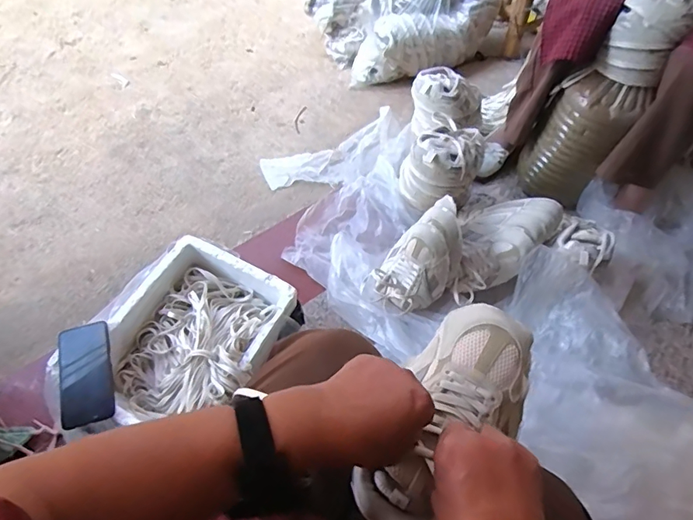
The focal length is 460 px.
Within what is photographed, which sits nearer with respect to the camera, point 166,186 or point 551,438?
point 551,438

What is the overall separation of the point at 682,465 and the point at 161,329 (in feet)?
2.871

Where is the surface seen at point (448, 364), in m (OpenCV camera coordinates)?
(0.098, 0.102, 0.451)

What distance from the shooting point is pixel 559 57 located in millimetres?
939

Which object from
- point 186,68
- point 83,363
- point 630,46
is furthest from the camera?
point 186,68

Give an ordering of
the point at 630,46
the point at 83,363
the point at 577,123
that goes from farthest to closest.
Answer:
the point at 577,123 > the point at 630,46 > the point at 83,363

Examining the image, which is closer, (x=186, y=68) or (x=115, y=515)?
(x=115, y=515)

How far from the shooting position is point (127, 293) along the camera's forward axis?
815 mm

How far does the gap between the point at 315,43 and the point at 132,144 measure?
0.743 m

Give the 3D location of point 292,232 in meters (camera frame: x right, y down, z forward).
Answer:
(-0.129, -0.064, 1.074)

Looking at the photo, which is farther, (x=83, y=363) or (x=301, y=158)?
(x=301, y=158)

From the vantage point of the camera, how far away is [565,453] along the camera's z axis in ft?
2.479

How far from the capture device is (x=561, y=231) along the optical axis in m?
0.972

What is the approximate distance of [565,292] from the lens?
0.922 meters

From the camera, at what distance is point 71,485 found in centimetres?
26.0

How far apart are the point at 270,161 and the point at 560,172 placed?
28.79 inches

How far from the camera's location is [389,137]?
1269 mm

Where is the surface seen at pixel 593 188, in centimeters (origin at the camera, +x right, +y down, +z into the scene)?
(56.9, -16.5, 109.7)

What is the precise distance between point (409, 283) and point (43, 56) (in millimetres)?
1507

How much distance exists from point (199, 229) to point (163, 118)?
483 millimetres

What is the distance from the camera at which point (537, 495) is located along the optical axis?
1.077 ft

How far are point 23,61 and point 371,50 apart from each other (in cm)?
117.7

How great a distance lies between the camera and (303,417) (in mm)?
320
